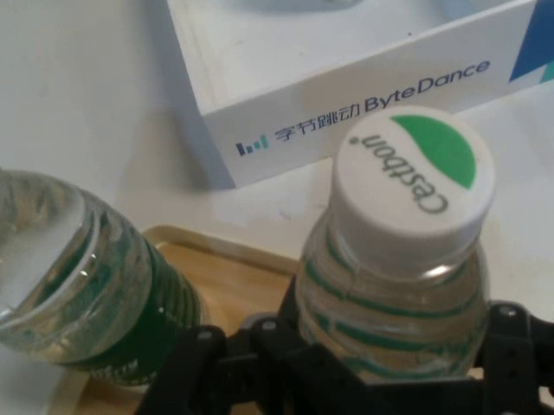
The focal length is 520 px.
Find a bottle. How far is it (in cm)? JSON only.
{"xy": [93, 302], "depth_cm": 16.9}
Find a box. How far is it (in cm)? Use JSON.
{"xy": [260, 114], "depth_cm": 27.0}
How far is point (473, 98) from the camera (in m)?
0.319
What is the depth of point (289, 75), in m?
0.358
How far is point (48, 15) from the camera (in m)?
0.425
